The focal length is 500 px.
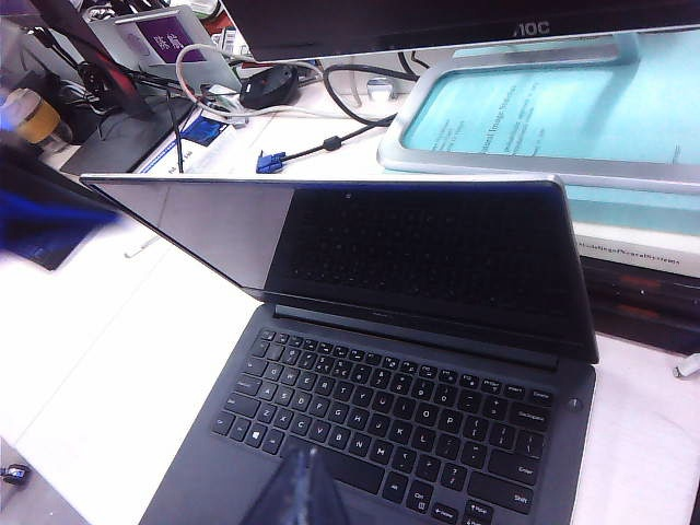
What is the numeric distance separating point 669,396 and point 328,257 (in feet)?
0.815

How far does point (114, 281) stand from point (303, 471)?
2.194ft

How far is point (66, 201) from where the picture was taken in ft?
1.010

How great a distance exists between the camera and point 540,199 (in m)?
0.198

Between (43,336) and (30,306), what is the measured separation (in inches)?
3.41

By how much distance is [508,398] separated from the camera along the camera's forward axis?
36.4 cm

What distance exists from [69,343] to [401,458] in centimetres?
47.9

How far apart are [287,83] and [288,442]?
538mm

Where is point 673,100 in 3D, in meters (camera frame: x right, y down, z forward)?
(0.226, -0.115, 0.356)

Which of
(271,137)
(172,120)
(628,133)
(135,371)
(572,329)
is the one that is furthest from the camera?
(172,120)

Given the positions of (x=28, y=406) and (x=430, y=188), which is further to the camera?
(x=28, y=406)

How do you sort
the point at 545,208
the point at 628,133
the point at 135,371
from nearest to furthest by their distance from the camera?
1. the point at 545,208
2. the point at 628,133
3. the point at 135,371

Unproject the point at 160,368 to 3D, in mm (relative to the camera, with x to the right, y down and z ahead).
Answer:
(-213, 116, 542)

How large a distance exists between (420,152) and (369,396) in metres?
0.210

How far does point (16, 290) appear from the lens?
0.765 metres

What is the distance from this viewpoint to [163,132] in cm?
86.7

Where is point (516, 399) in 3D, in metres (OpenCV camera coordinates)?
(0.116, 0.100, 0.361)

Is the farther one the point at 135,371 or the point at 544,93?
the point at 135,371

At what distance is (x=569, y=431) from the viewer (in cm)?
33.6

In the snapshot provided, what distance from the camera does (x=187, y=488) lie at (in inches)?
16.73

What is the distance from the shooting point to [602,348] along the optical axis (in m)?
0.373

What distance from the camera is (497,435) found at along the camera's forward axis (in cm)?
35.0

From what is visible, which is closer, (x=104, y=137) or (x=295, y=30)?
(x=295, y=30)
